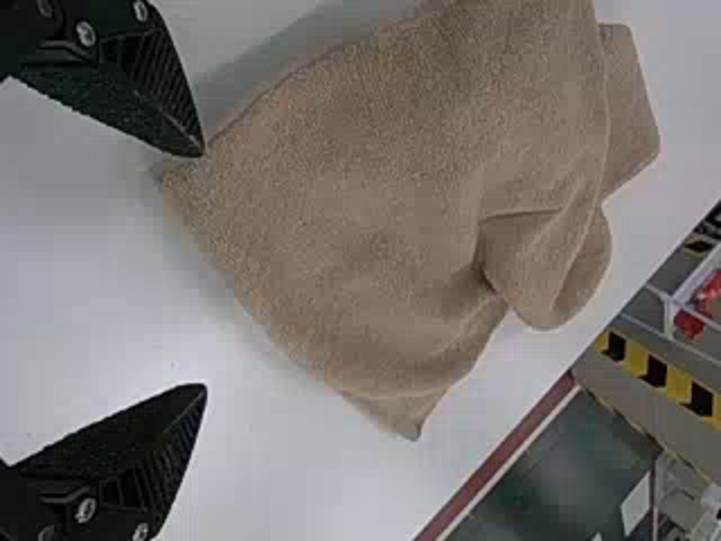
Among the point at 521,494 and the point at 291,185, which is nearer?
the point at 291,185

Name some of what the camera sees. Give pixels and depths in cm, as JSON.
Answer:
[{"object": "towel", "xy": [384, 190], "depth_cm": 30.4}]

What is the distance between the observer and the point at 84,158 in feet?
0.709

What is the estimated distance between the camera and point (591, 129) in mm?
350

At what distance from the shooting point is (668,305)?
5.796 feet

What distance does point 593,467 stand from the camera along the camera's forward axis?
13.241ft

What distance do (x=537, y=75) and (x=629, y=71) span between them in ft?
0.377

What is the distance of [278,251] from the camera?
0.942ft

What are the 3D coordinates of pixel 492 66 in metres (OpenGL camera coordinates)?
(0.080, 0.124, -0.291)

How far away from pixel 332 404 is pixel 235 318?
0.123 metres

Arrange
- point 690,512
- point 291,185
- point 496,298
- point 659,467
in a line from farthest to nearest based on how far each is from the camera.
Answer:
point 690,512 → point 659,467 → point 496,298 → point 291,185

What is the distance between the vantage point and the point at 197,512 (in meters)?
0.348

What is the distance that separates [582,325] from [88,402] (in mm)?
510

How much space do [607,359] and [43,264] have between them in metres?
2.363

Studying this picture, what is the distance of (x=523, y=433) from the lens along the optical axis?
9.170 feet

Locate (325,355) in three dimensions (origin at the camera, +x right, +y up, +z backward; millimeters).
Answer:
(-23, -57, -336)

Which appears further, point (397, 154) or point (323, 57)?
point (397, 154)

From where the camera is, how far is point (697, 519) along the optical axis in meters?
6.714
